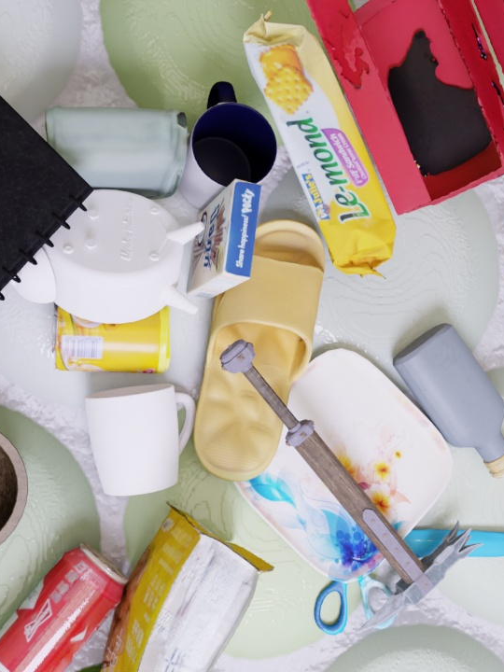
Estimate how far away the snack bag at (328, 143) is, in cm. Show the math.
Endpoints: (266, 15), (377, 275)
Physical span ~ 26.2 cm
Span in pixels = sqrt((377 - 266)**2 + (275 - 15)**2) = 283 px
Focal length ~ 860 px
Distance = focal length * physical span / span in pixels = 860 * 26.2 / 283 = 79.6 cm
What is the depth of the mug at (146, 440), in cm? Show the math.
Endpoints: (140, 385), (140, 494)
Physical span ~ 10.0 cm
Span in pixels = 494 - 385 = 109 px
Distance = focal length * physical span / span in pixels = 860 * 10.0 / 109 = 78.9 cm
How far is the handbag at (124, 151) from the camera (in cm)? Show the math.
Endpoints: (46, 138), (187, 147)
Physical span ~ 12.8 cm
Span in pixels = sqrt((187 - 46)**2 + (147 - 138)**2) = 141 px
Distance = focal length * physical span / span in pixels = 860 * 12.8 / 141 = 78.1 cm
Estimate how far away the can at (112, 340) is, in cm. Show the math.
Endpoints: (55, 340), (169, 340)
Physical span ~ 10.4 cm
Span in pixels = 169 - 55 = 114 px
Distance = focal length * physical span / span in pixels = 860 * 10.4 / 114 = 78.5 cm
